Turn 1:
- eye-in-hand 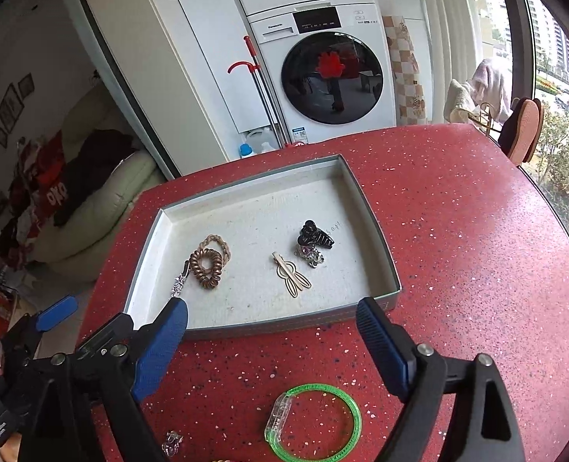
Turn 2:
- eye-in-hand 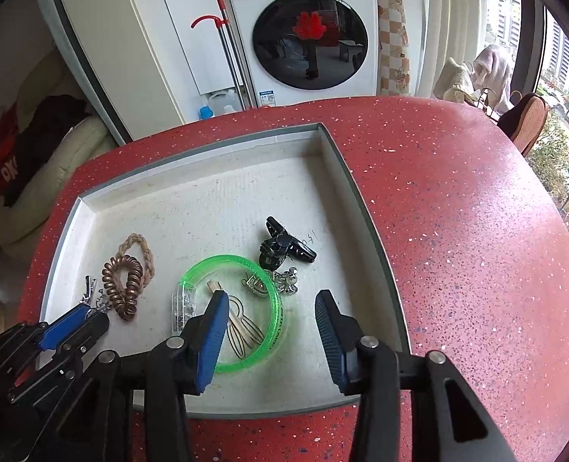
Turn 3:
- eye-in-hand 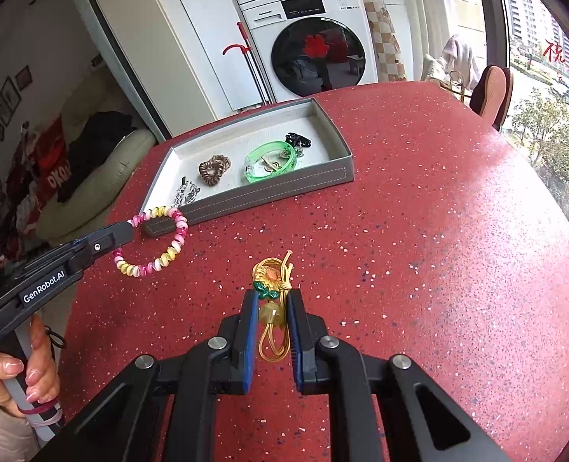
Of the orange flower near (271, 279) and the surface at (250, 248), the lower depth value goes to the orange flower near (271, 279).
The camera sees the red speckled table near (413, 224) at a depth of 8.4 inches.
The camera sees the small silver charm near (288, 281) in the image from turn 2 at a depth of 6.0 inches.
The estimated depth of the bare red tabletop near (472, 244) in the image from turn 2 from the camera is 6.1 inches.
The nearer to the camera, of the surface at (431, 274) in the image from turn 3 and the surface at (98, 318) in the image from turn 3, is the surface at (431, 274) in the image from turn 3.
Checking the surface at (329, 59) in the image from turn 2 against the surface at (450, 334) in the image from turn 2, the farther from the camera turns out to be the surface at (329, 59) in the image from turn 2.
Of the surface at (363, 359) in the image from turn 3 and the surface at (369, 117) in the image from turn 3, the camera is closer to the surface at (363, 359) in the image from turn 3.
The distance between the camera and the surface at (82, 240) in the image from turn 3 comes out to 5.0 inches.
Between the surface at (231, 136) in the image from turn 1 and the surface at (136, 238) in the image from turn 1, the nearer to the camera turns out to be the surface at (136, 238) in the image from turn 1.
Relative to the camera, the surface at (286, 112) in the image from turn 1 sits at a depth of 43.4 inches.
